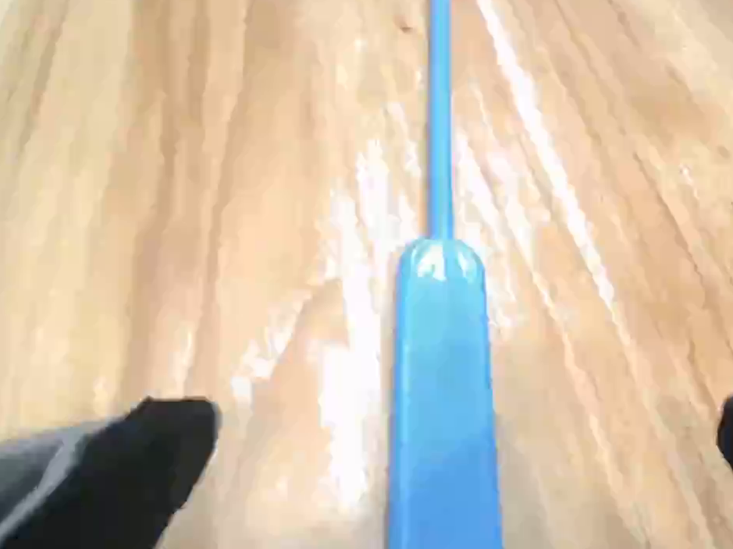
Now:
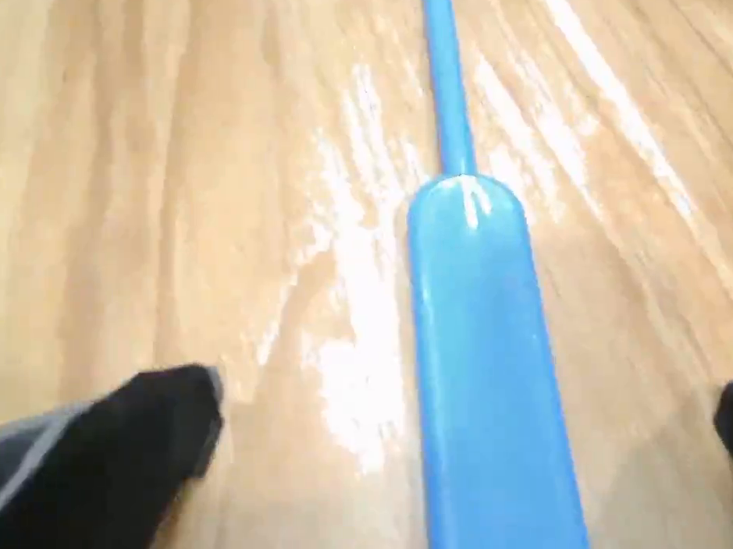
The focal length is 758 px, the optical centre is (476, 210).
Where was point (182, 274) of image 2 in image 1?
[224, 277]
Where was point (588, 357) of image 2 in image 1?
[516, 384]
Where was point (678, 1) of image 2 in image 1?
[625, 129]
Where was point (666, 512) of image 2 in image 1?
[557, 498]
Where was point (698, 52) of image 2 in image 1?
[633, 172]
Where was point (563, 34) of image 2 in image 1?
[532, 141]
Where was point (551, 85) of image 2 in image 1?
[517, 180]
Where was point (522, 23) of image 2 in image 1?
[502, 127]
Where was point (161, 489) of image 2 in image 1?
on the gripper
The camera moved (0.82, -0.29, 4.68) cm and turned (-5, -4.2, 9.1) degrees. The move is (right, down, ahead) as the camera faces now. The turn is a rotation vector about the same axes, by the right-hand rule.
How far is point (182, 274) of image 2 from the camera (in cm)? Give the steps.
In image 1: (224, 277)
Lens distortion: small
Without the rotation = (224, 277) rotated by (5, 4.2, -9.1) degrees = (294, 244)
Shift in x = 294 - 182 = 112 px
Pixels from centre = 294 - 476 = -182 px
Depth = (focal length * move right - pixels from centre * move ahead) / shift = (758 * 0.82 - (-182) * 4.68) / 112 = (621.56 - (-851.76)) / 112 = 1473.32 / 112 = 13.2 cm
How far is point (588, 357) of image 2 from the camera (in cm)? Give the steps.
In image 1: (516, 384)
Lens distortion: small
Without the rotation = (516, 384) rotated by (5, 4.2, -9.1) degrees = (592, 304)
Shift in y = 304 - 357 = -53 px
Pixels from centre = 304 - 210 = 94 px
Depth = (focal length * move down - pixels from centre * move ahead) / shift = (758 * (-0.29) - 94 * 4.68) / (-53) = (-219.82 - 439.92) / (-53) = -659.74 / (-53) = 12.4 cm
